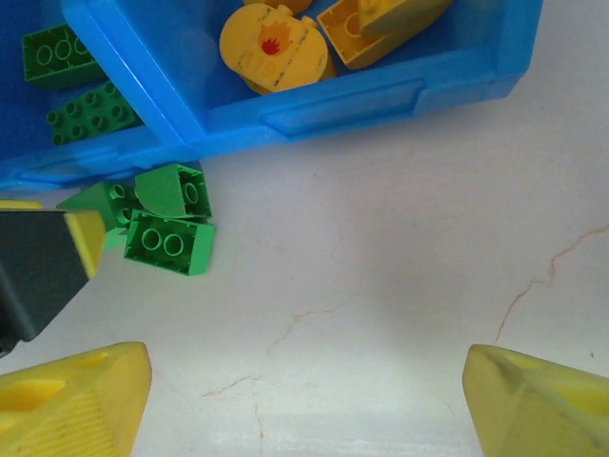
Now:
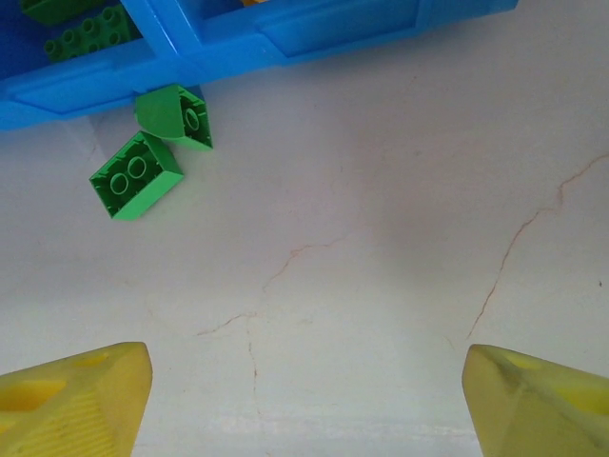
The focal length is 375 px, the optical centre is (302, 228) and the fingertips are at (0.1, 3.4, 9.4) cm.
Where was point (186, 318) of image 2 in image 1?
[193, 379]
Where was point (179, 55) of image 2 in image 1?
[183, 143]
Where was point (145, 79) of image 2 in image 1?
[149, 159]
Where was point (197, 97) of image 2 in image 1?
[195, 169]
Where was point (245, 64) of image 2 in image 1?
[246, 145]
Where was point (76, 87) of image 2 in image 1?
[80, 166]
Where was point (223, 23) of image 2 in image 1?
[226, 113]
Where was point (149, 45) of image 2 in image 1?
[154, 134]
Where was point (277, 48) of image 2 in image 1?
[279, 132]
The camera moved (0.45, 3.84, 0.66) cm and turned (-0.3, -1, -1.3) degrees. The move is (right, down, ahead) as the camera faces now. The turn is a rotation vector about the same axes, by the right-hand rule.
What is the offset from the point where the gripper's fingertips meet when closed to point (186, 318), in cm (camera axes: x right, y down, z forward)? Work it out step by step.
In image 1: (193, 379)
Lens distortion: small
Corrected for the turn = (193, 379) rotated by (0.3, 1, 1.3) degrees = (197, 374)
Parallax in y = 374 − 318 = 56 px
Pixels from centre = 374 − 228 = 146 px
Depth = (focal length × move down − pixels from centre × move ahead) / parallax = (375 × 3.84 − 146 × 0.66) / 56 = (1440 − 96.36) / 56 = 1343.64 / 56 = 24.0 cm
Right of the camera = (x − centre x) × depth / focal length = (186 − 302) × 24.0 / 375 = -7.4 cm
Down from the camera = (y − centre y) × depth / focal length = (318 − 228) × 24.0 / 375 = 5.8 cm
From the fingertips = (right, down, depth) − fingertips = (-7.4, 5.8, 24.0) − (0.1, 3.4, 9.4) = (-7.5, 2.4, 14.6) cm
Between the fingers? no
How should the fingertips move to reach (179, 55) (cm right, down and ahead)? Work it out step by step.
In image 1: (183, 143)
Lens distortion: small
Corrected for the turn = (183, 143) rotated by (0.3, 1, 1.3) degrees = (192, 139)
Parallax in y = 139 − 55 = 84 px
Pixels from centre = 139 − 228 = -89 px
Depth = (focal length × move down − pixels from centre × move ahead) / parallax = (375 × 3.84 − (-89) × 0.66) / 84 = (1440 − (-58.74)) / 84 = 1498.74 / 84 = 17.8 cm
Right of the camera = (x − centre x) × depth / focal length = (179 − 302) × 17.8 / 375 = -5.8 cm
Down from the camera = (y − centre y) × depth / focal length = (55 − 228) × 17.8 / 375 = -8.2 cm
From the fingertips = (right, down, depth) − fingertips = (-5.8, -8.2, 17.8) − (0.1, 3.4, 9.4) = (-5.9, -11.6, 8.4) cm
Between the fingers? no
